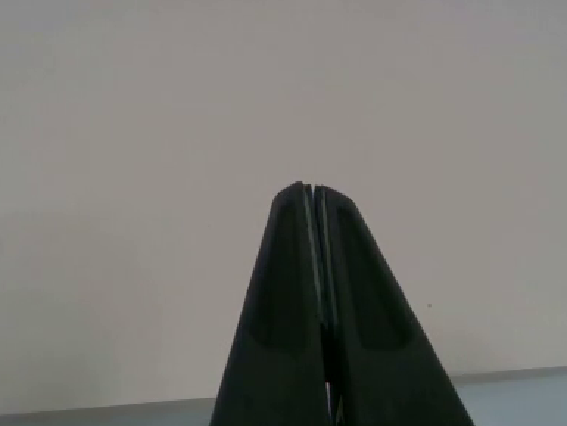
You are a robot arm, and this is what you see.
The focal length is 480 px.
- closest to cam between the spot at (87, 251) and the bare beige countertop near (102, 171)? Answer in a sentence.
- The closer one is the spot at (87, 251).
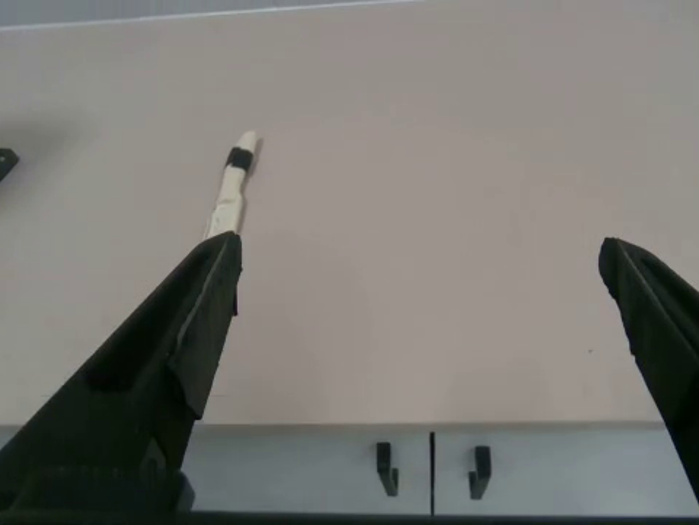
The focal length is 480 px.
- closest to cam between the knife near (230, 190) and the spot at (466, 398)? Answer in a sentence.
- The closer one is the spot at (466, 398).
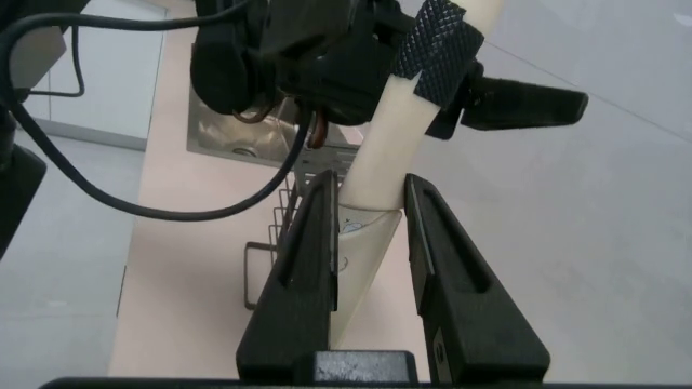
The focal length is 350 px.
- closest to cam between the knife near (377, 172) and the spot at (252, 149)? Answer in a sentence.
- The closer one is the knife near (377, 172).
